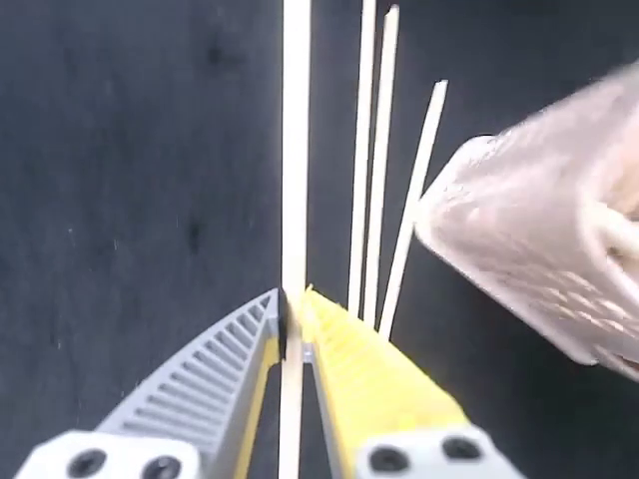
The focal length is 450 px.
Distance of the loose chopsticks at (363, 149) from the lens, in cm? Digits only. 26.8
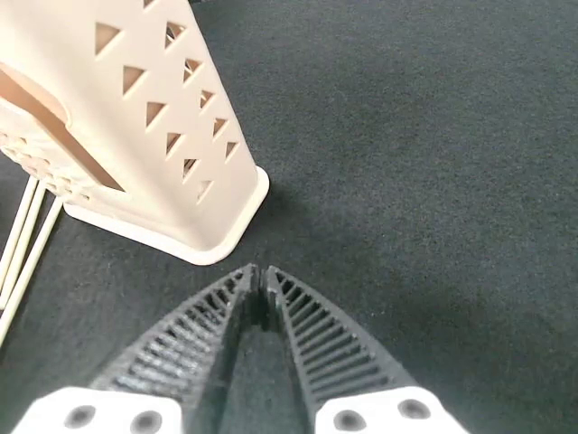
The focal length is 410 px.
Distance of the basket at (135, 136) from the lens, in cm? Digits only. 15.6
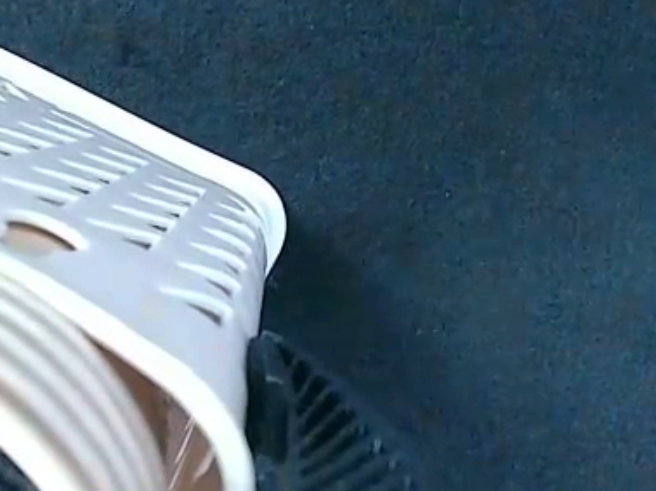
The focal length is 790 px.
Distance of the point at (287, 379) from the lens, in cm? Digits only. 11.8
